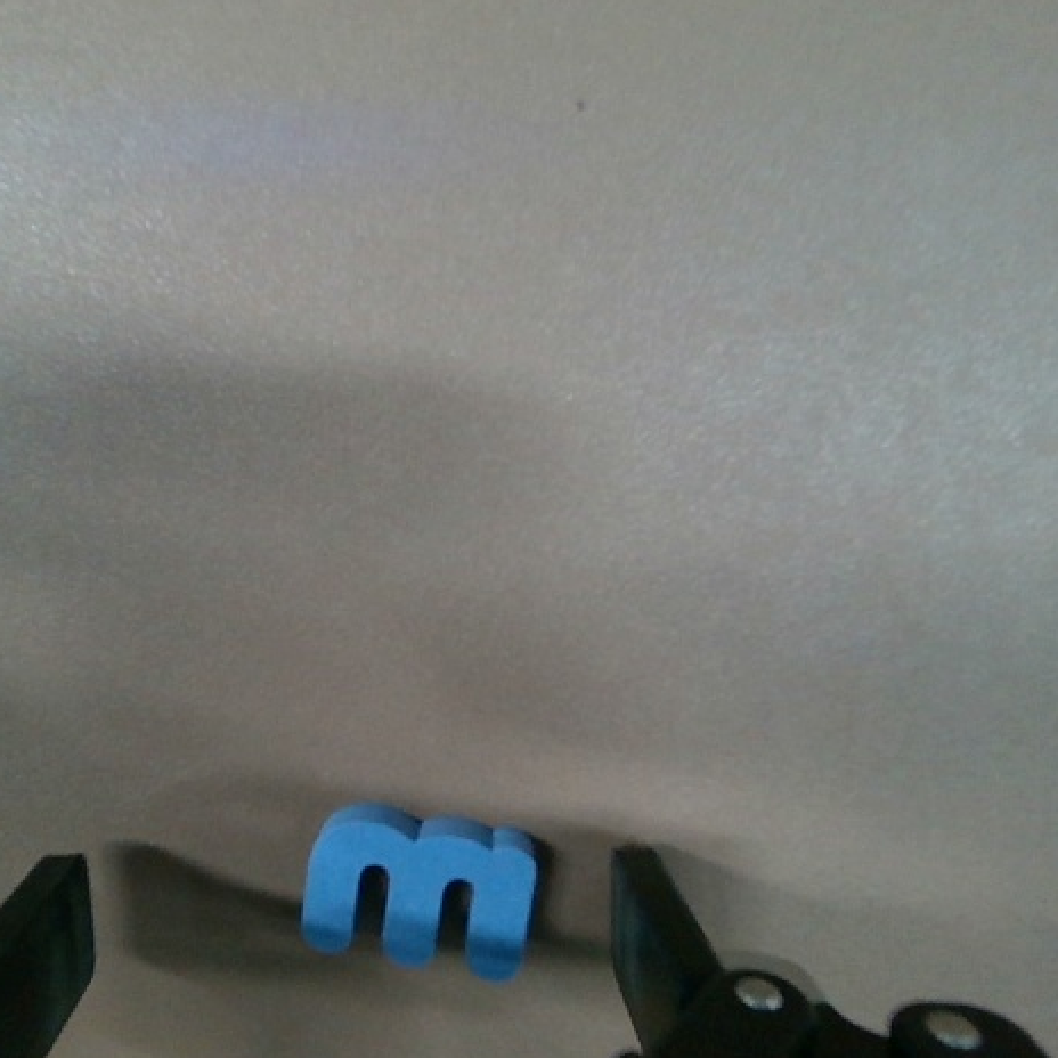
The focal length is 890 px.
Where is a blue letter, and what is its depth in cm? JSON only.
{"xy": [429, 856], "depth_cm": 14.2}
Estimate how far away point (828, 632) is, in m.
0.14
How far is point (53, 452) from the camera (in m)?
0.15
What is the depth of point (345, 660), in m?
0.15
